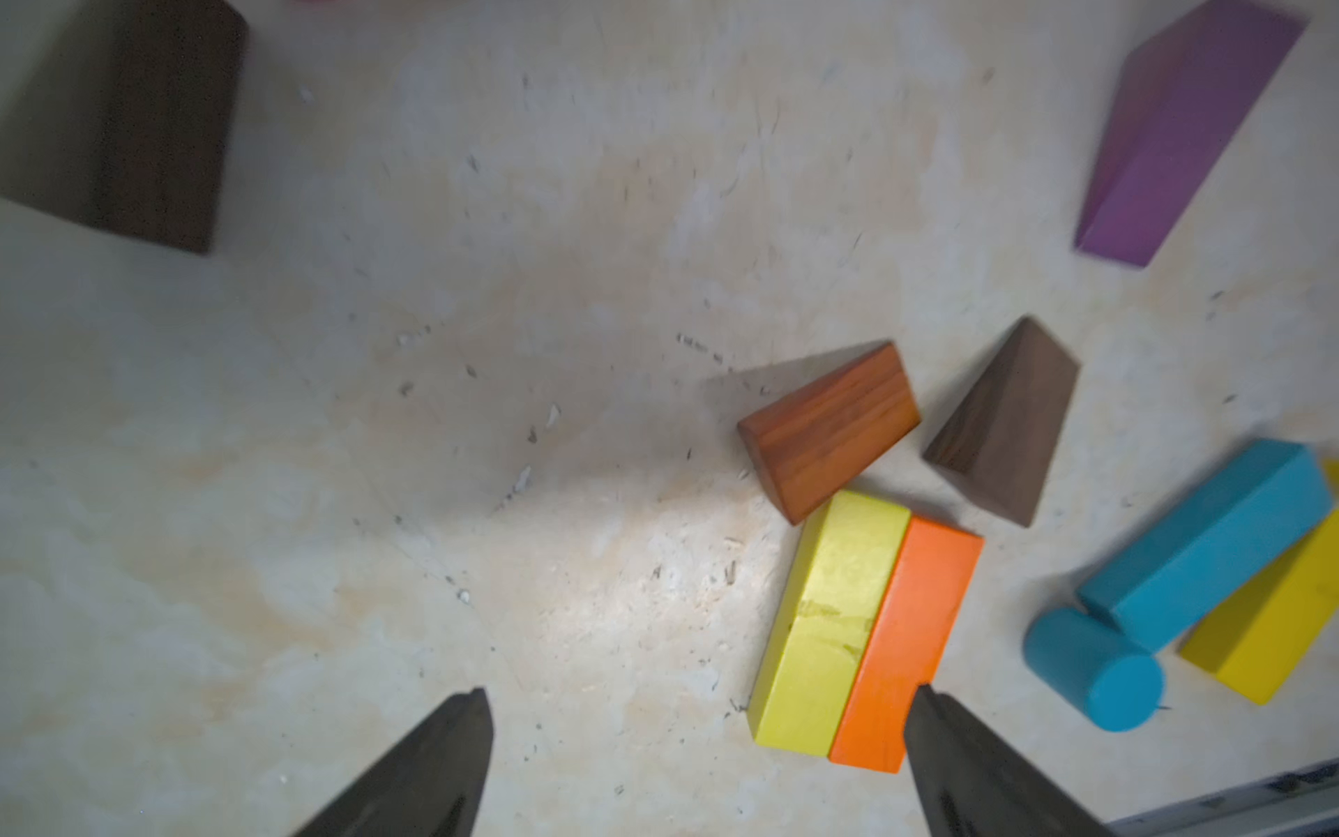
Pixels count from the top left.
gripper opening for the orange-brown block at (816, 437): 3 cm.
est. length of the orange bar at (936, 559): 9 cm.
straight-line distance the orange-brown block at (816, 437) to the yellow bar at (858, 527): 3 cm.
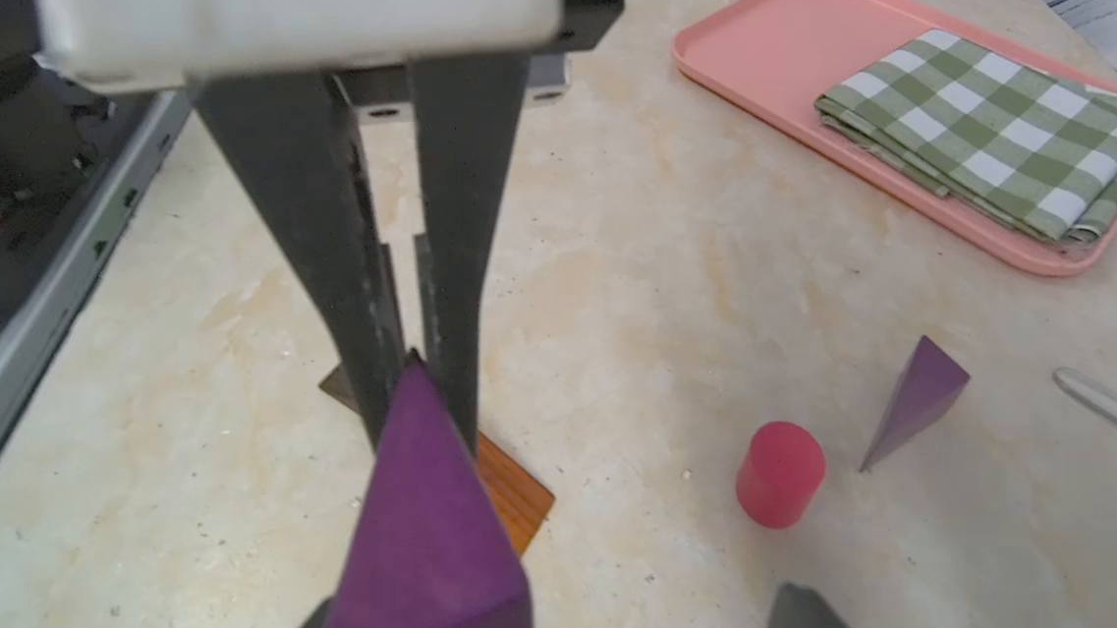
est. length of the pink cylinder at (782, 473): 4 cm.
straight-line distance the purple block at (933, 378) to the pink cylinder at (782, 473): 9 cm.
